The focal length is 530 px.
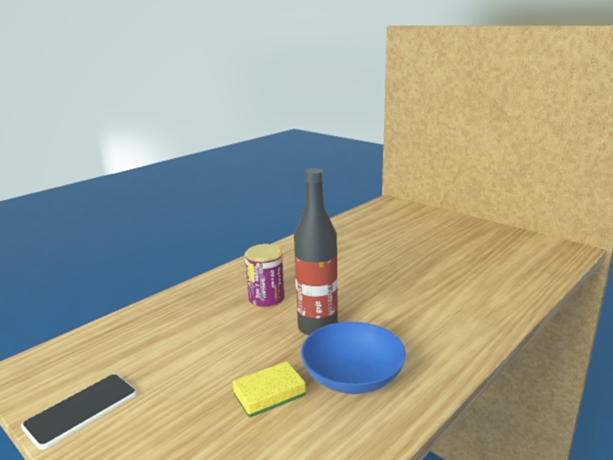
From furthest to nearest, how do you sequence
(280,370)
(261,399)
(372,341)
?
(372,341) → (280,370) → (261,399)

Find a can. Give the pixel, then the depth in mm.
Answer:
[264,276], 1020 mm

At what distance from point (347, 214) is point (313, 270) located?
63.1cm

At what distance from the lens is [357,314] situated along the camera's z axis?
101.9cm

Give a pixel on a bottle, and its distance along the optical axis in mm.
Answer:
(316, 260), 895 mm

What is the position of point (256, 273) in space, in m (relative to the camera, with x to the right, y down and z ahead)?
(-0.096, 0.084, 1.020)

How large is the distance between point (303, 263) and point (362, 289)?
24.7 centimetres

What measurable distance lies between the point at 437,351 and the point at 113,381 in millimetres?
538

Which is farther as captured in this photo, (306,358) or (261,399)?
(306,358)

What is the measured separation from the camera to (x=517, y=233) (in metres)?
1.351

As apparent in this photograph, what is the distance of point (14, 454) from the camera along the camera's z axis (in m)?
1.928

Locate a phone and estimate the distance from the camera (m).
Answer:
[77,411], 0.785 m

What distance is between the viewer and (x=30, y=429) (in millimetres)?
754

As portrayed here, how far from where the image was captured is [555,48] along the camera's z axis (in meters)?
1.191

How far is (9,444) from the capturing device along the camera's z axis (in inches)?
77.57

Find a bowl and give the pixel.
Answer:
(353, 357)

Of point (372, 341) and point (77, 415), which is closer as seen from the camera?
point (77, 415)

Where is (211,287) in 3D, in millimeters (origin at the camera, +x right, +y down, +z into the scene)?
(-205, 125, 1136)

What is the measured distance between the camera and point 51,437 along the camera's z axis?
73.7 centimetres

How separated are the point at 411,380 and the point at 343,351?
0.409 feet

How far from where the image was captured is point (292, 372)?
0.821 metres
